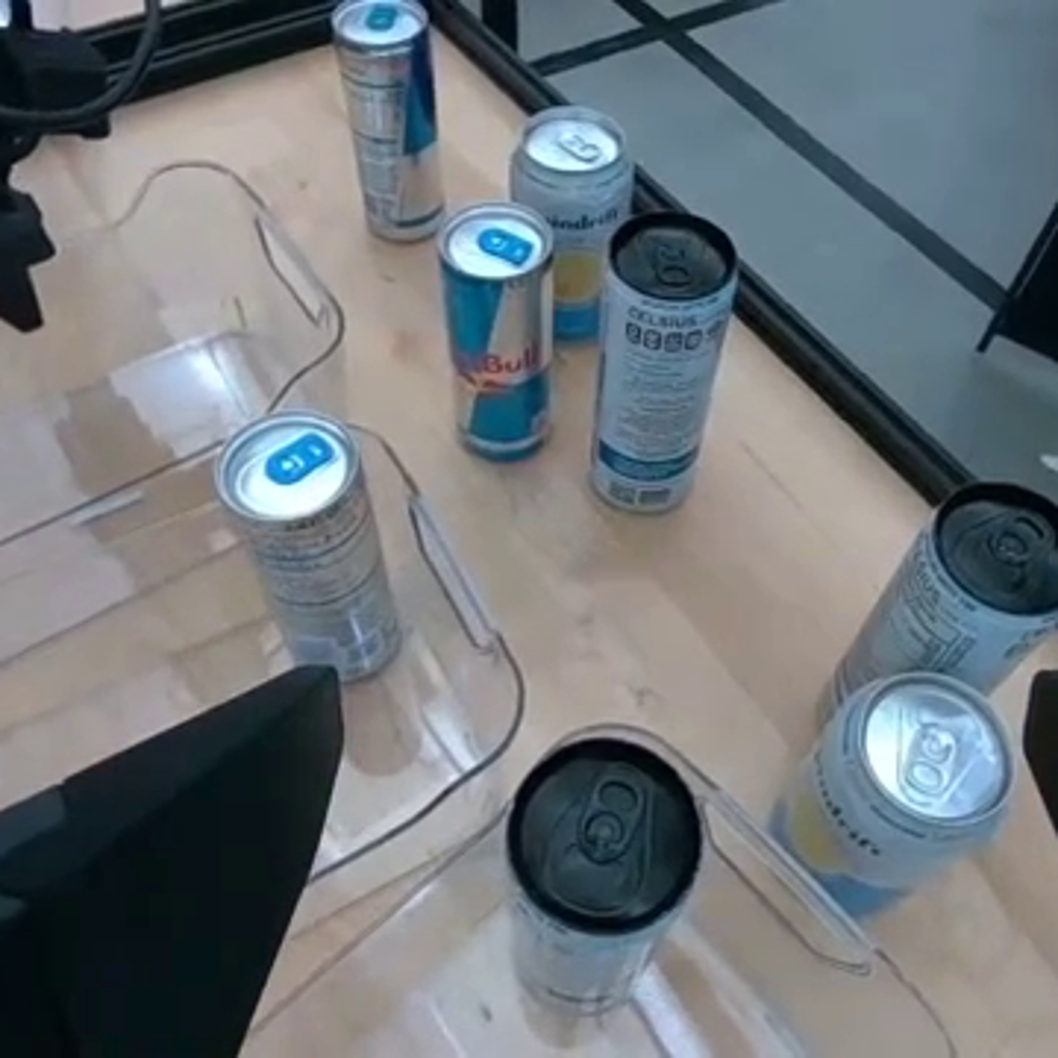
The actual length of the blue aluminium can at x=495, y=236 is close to 13.6 cm.
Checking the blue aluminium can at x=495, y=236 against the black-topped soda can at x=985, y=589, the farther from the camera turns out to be the blue aluminium can.
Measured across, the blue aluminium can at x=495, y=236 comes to 4.9 cm.
